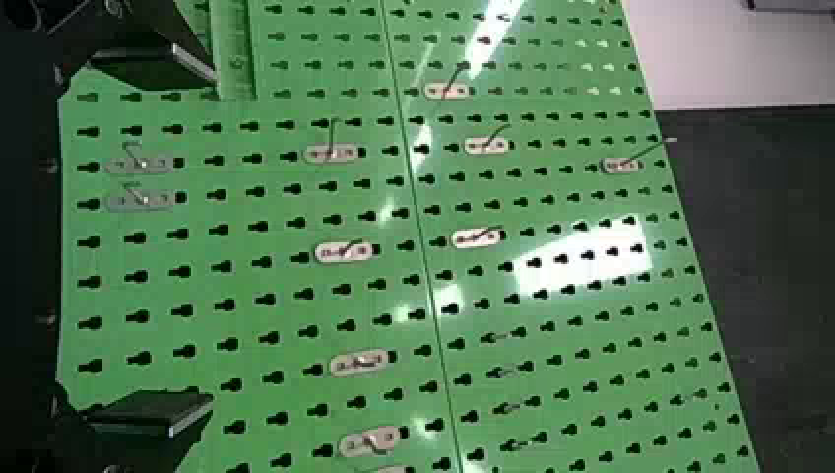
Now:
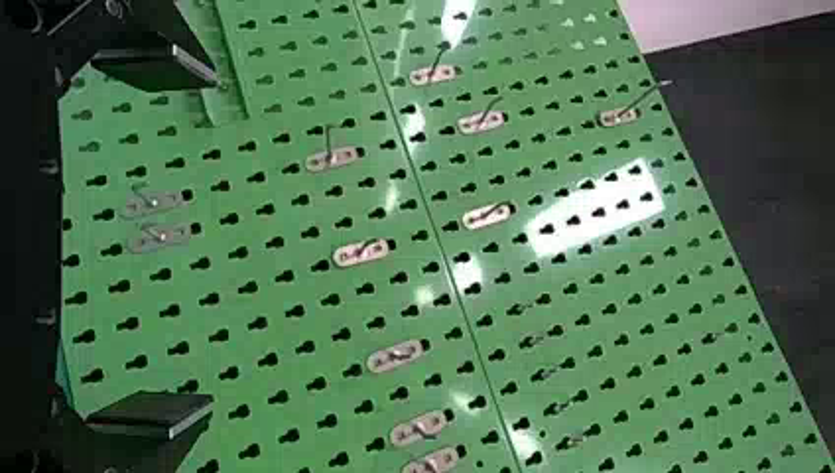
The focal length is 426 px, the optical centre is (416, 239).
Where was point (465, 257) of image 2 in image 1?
[448, 275]
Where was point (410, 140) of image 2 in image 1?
[413, 150]
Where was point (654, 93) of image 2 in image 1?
[659, 149]
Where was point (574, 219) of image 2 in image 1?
[562, 257]
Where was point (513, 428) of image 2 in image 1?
[466, 458]
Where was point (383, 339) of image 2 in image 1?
[350, 343]
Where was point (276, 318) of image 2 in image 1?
[245, 302]
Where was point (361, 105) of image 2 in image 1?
[371, 107]
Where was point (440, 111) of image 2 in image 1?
[448, 127]
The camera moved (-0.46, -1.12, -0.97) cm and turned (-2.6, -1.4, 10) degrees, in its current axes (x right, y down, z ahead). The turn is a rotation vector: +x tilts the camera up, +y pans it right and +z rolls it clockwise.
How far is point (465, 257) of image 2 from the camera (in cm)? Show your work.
In image 1: (448, 275)
Lens distortion: small
Corrected for the turn = (448, 275) rotated by (2.6, 1.4, -10) degrees = (462, 249)
Parallax in y = 249 − 257 = -8 px, too small to triangulate
Depth ≈ 60.0 cm
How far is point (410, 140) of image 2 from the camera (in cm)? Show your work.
In image 1: (413, 150)
Lens distortion: small
Corrected for the turn = (413, 150) rotated by (2.6, 1.4, -10) degrees = (406, 131)
Parallax in y = 131 − 140 = -9 px, too small to triangulate
Depth ≈ 63.5 cm
